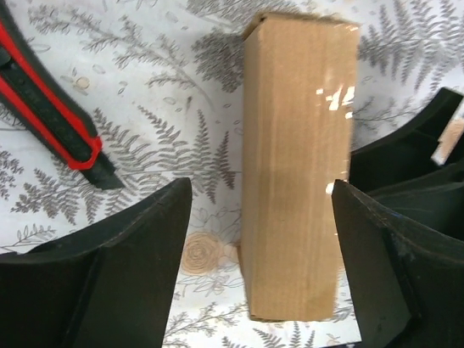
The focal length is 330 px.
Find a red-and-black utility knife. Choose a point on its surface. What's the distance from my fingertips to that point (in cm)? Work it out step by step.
Where the fingertips would meet: at (261, 187), depth: about 14.9 cm
Red-and-black utility knife: at (52, 123), depth: about 21.2 cm
Ahead = object depth - fingertip depth = 21.2 - 14.9 = 6.3 cm
Right of the fingertips: about -13.5 cm
Down from the fingertips: about -3.3 cm
Straight-line distance = sqrt(ahead^2 + right^2 + down^2) = sqrt(6.3^2 + (-13.5)^2 + (-3.3)^2) = 15.3 cm
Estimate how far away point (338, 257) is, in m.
0.196
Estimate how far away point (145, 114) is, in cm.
24.3
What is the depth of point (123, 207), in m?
0.251
